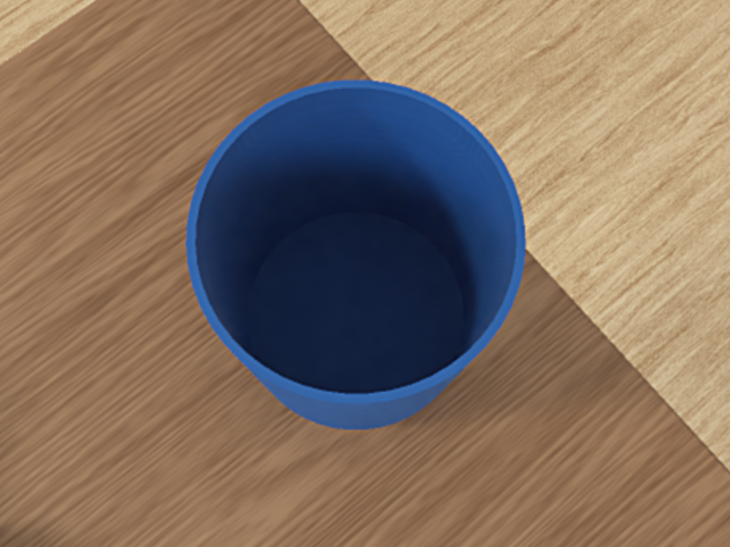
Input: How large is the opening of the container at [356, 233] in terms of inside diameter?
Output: 12.2 centimetres
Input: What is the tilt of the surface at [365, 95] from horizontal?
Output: 89°
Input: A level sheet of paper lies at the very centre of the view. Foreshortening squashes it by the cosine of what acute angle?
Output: 15°
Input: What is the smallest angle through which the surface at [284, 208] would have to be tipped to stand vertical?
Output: 0°
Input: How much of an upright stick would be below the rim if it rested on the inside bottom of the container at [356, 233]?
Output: 14.6 centimetres
